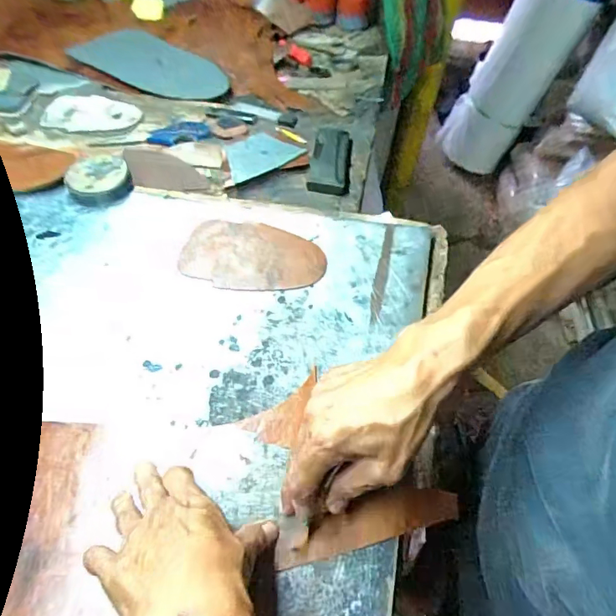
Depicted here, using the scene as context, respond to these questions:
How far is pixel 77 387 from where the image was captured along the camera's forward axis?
0.44 meters

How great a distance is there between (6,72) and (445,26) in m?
1.00

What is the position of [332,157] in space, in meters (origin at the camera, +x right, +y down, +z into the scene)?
(0.036, -0.221, 0.698)

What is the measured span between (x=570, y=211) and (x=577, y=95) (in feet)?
5.68

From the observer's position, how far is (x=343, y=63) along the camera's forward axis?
95.0cm

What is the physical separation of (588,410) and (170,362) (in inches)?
13.72

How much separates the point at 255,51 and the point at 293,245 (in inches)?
21.27

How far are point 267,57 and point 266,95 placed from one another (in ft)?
0.31

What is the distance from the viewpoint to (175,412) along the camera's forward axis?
423 millimetres

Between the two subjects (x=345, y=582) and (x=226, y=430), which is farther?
(x=226, y=430)

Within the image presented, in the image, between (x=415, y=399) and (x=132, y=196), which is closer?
(x=415, y=399)

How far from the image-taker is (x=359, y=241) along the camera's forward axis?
54.7cm

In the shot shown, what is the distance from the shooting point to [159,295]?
1.681ft

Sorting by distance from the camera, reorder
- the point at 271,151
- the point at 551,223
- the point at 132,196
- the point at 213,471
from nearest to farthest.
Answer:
the point at 551,223 < the point at 213,471 < the point at 132,196 < the point at 271,151

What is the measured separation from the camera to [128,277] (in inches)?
20.79

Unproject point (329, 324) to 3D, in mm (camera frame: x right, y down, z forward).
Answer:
(22, 17, 482)

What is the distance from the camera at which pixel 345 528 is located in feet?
1.18

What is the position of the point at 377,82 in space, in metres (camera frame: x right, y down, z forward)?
(0.132, -0.433, 0.909)

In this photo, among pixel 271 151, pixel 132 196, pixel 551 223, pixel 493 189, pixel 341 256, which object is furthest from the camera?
pixel 493 189

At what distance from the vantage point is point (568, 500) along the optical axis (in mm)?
292

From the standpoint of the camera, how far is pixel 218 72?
0.87 metres

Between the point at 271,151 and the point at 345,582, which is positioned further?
the point at 271,151

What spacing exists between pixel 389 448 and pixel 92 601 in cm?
23.5
